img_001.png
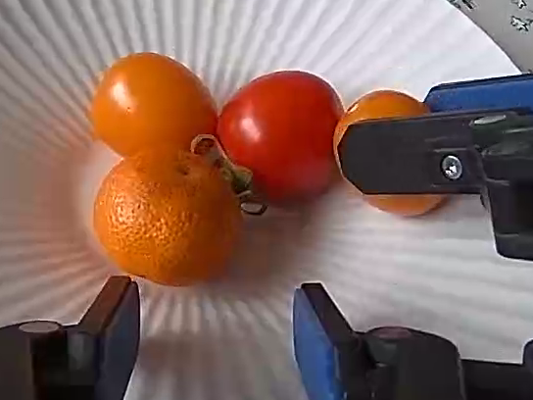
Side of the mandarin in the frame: left.
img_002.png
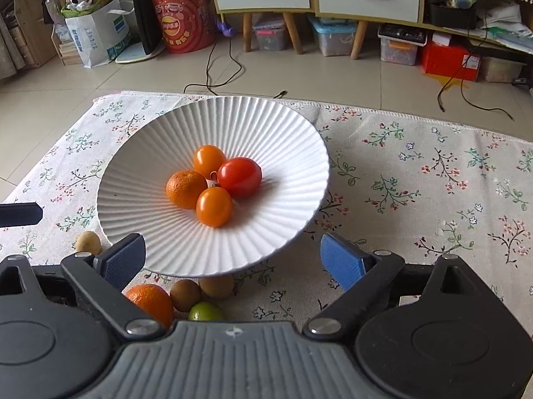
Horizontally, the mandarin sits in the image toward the left.
